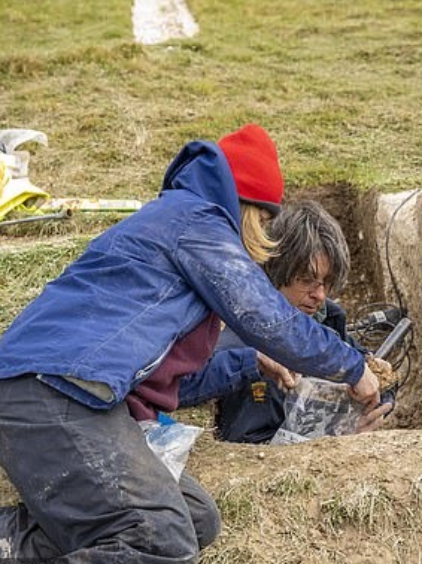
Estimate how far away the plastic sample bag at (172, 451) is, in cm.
334.2
